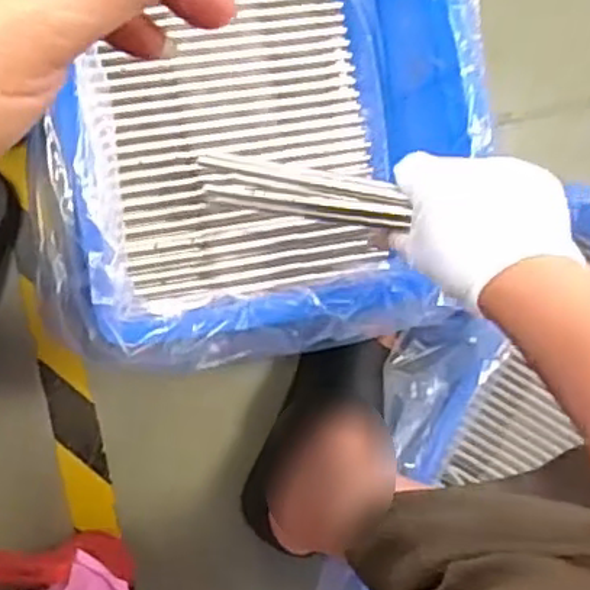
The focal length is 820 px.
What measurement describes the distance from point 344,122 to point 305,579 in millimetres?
421

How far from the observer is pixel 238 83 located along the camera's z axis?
0.630 meters

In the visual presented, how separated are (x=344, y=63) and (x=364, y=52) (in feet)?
0.151

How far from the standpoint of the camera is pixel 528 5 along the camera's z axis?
976mm

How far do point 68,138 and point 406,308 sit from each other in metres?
0.262

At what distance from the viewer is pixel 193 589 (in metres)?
0.769

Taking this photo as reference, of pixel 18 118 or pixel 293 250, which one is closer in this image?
pixel 18 118

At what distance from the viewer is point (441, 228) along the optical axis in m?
0.518

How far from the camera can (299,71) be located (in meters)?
0.649

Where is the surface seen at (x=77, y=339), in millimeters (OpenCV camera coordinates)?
(-148, 30, 541)

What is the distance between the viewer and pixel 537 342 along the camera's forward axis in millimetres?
456

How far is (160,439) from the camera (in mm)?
768

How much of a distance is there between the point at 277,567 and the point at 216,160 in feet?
1.348

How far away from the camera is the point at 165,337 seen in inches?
21.40

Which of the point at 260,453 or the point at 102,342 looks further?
the point at 260,453

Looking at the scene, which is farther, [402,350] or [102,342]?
[402,350]

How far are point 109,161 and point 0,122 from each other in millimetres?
398

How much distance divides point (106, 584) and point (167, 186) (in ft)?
0.931

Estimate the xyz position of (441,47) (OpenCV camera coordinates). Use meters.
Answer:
(0.103, -0.180, 0.624)

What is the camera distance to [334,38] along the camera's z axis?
0.654 m

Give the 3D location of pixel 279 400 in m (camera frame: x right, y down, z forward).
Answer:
(-0.018, 0.101, 0.795)

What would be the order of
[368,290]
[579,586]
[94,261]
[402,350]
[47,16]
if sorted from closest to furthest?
[47,16], [579,586], [94,261], [368,290], [402,350]

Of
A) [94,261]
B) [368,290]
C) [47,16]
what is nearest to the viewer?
[47,16]
